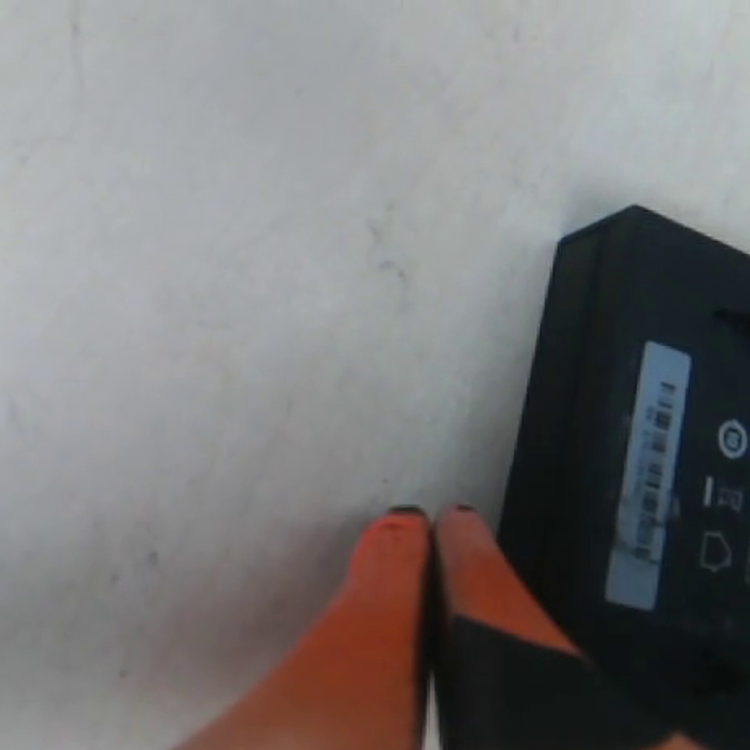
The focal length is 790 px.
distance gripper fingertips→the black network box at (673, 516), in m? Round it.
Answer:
0.04 m from the fingertips.
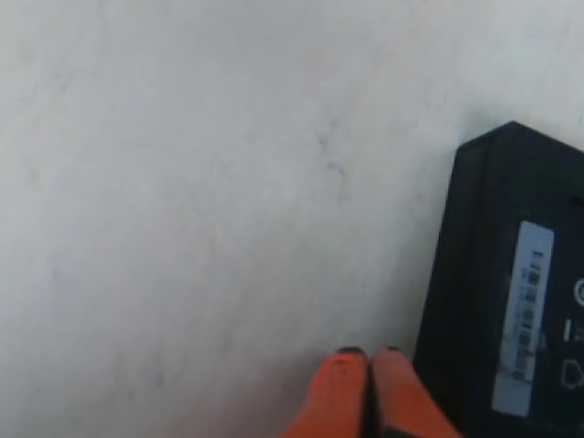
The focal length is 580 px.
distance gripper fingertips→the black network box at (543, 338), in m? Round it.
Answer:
0.04 m from the fingertips.
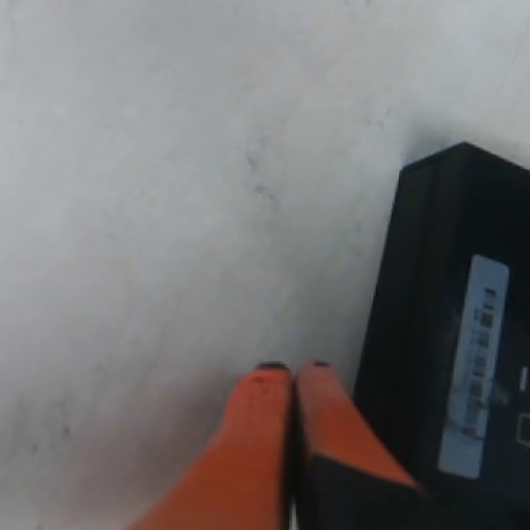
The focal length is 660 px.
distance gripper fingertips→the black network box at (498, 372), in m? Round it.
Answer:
0.04 m from the fingertips.
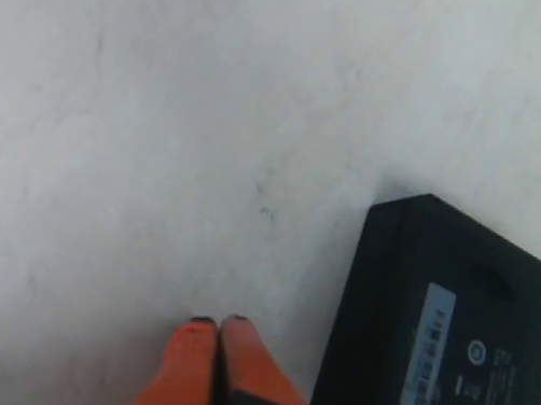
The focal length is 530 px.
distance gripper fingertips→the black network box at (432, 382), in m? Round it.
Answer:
0.05 m from the fingertips.
